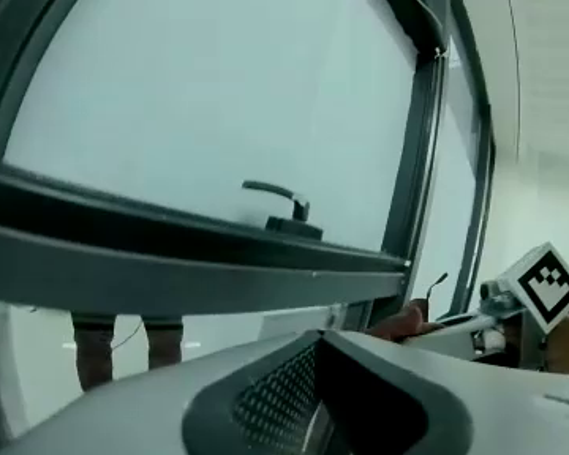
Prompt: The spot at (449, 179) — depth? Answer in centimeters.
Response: Maybe 102.4 centimeters.

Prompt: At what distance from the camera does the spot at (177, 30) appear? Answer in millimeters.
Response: 257 millimeters from the camera.

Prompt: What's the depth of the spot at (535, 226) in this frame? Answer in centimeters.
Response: Around 189.0 centimeters.

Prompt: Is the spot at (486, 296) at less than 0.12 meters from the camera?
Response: No

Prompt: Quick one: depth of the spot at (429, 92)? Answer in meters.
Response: It's about 0.627 meters away.

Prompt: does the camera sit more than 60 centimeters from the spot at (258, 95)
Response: No

